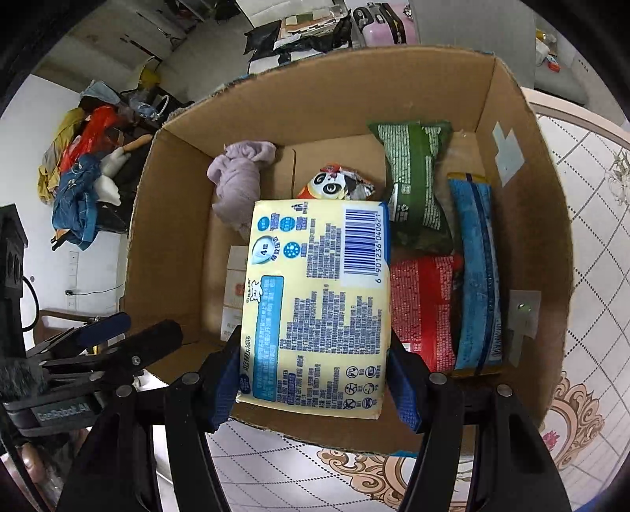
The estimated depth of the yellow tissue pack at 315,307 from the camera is 95 mm.
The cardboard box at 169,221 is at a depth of 236 mm.
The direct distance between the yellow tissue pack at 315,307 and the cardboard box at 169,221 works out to 225 mm.
